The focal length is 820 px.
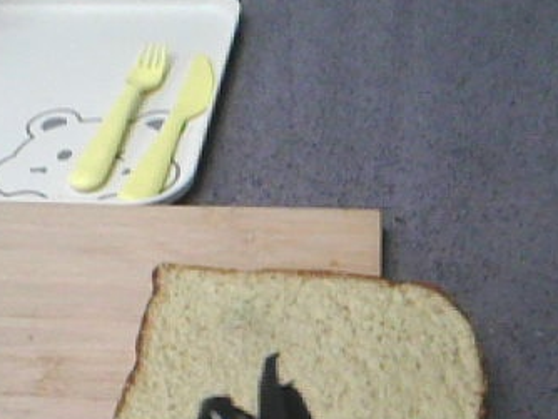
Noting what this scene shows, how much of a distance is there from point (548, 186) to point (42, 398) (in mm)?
290

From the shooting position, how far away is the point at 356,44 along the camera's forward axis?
59.6cm

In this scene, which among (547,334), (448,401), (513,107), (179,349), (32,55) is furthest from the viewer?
(32,55)

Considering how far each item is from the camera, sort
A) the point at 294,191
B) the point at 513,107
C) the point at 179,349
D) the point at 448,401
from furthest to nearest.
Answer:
the point at 513,107, the point at 294,191, the point at 179,349, the point at 448,401

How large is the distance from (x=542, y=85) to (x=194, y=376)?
0.329 metres

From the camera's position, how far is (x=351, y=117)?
52.5cm

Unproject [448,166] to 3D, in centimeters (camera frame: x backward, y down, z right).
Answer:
(-48.2, -2.5, 9.8)

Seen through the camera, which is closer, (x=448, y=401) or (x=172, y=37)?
(x=448, y=401)

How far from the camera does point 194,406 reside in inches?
12.45

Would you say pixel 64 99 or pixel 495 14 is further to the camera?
pixel 495 14

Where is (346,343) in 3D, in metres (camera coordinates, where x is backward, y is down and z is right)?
(-0.336, 0.055, 0.028)

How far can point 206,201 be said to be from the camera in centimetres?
46.5

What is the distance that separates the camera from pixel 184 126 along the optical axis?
0.516 meters

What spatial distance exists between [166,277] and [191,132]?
0.523ft

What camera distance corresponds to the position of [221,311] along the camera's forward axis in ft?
1.159

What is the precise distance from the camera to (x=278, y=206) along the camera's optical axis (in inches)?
18.11

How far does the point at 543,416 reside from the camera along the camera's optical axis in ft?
1.140

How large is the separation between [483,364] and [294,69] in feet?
0.981

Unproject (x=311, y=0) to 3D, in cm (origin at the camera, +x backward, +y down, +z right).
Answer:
(-65.4, -16.4, 2.5)

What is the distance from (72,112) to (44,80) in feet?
0.165

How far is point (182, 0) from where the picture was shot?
25.39 inches

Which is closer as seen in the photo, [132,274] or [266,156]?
[132,274]

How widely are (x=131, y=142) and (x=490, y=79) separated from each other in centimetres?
23.9
